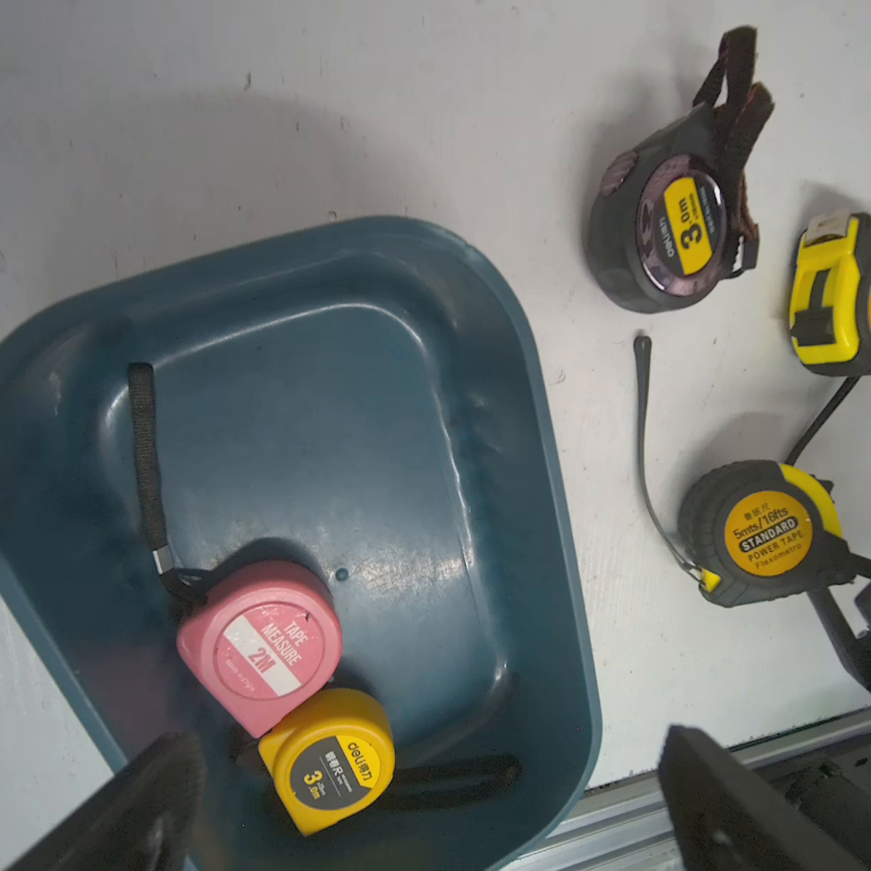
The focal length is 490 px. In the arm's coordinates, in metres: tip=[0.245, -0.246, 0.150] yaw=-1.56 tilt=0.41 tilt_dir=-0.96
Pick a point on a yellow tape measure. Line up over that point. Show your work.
Yellow tape measure: pixel (326, 757)
Where the gripper would land: (295, 507)
Gap right in the picture: about 0.006 m
Gap up in the picture: about -0.109 m
Picture right, in the arm's axes = (cos(yaw), sin(yaw)) = (cos(-1.56), sin(-1.56)) = (0.011, -1.000)
Picture up, in the arm's axes = (-sin(yaw), cos(yaw)) = (1.000, 0.011)
Move = gap right * picture right + gap up * picture up = 0.006 * (0.011, -1.000) + (-0.109) * (1.000, 0.011) = (-0.109, -0.007) m
Target = tip + move = (0.245, -0.246) + (-0.109, -0.007) = (0.136, -0.253) m
Distance to move = sqrt((-0.109)^2 + (-0.007)^2) = 0.109 m
Lined up before the move (within 0.02 m)? 0.109 >= 0.02, so no
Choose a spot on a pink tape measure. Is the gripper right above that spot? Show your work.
Pink tape measure: pixel (259, 650)
Where the gripper would land: (295, 507)
Gap right in the picture: about -0.021 m
Gap up in the picture: about -0.054 m
Picture right, in the arm's axes = (cos(yaw), sin(yaw)) = (cos(-1.56), sin(-1.56)) = (0.011, -1.000)
Picture up, in the arm's axes = (-sin(yaw), cos(yaw)) = (1.000, 0.011)
Move = gap right * picture right + gap up * picture up = -0.021 * (0.011, -1.000) + (-0.054) * (1.000, 0.011) = (-0.054, 0.020) m
Target = tip + move = (0.245, -0.246) + (-0.054, 0.020) = (0.191, -0.226) m
Distance to move = sqrt((-0.054)^2 + 0.020^2) = 0.058 m
Lined up (within 0.02 m)? 0.058 >= 0.02, so no
